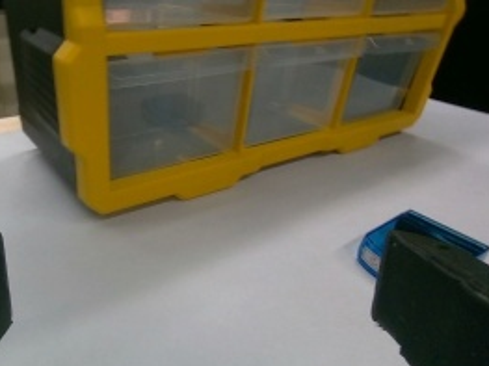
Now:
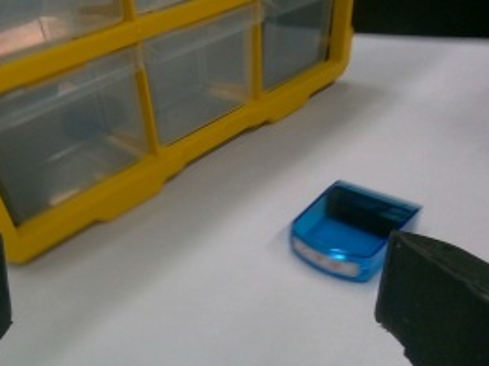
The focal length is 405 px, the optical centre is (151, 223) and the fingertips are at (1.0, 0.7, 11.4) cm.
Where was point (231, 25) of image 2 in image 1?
[335, 51]
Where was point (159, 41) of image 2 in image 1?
[274, 47]
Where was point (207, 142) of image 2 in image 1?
[283, 153]
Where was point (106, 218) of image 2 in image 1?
[182, 196]
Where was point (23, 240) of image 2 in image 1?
[111, 194]
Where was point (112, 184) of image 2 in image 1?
[194, 167]
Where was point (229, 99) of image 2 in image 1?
[306, 122]
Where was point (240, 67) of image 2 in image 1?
[324, 95]
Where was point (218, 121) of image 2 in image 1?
[296, 137]
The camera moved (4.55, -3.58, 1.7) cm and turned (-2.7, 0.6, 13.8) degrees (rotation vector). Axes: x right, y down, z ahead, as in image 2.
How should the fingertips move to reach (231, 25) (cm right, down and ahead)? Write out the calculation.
Same point in image 1: (335, 51)
Lens distortion: small
Without the rotation = (335, 51) rotated by (2.7, -0.6, -13.8) degrees = (285, -11)
Parallax in x = 285 - 231 = 54 px
Pixels from centre = 285 - 151 = 134 px
Depth = (focal length · move right - pixels from centre · move ahead) / parallax = (405 · 4.55 - 134 · 1.7) / 54 = (1842.75 - 227.8) / 54 = 1614.95 / 54 = 29.9 cm
Right of the camera ≈ 6.0 cm
Down from the camera ≈ -14.7 cm
From the fingertips = (right, down, depth) - fingertips = (6.0, -14.7, 29.9) - (1.0, 0.7, 11.4) = (5.0, -15.4, 18.5) cm
Would closing now pinch that exact spot? no
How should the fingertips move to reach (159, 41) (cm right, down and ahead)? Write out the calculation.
Same point in image 1: (274, 47)
Lens distortion: small
Without the rotation = (274, 47) rotated by (2.7, -0.6, -13.8) degrees = (224, 0)
Parallax in x = 224 - 159 = 65 px
Pixels from centre = 224 - 151 = 73 px
Depth = (focal length · move right - pixels from centre · move ahead) / parallax = (405 · 4.55 - 73 · 1.7) / 65 = (1842.75 - 124.1) / 65 = 1718.65 / 65 = 26.4 cm
Right of the camera = (x - centre x) · depth / focal length = (159 - 151) · 26.4 / 405 = 0.5 cm
Down from the camera = (y - centre y) · depth / focal length = (41 - 223) · 26.4 / 405 = -11.9 cm
From the fingertips = (right, down, depth) - fingertips = (0.5, -11.9, 26.4) - (1.0, 0.7, 11.4) = (-0.5, -12.6, 15.0) cm
Would closing now pinch that exact spot? no
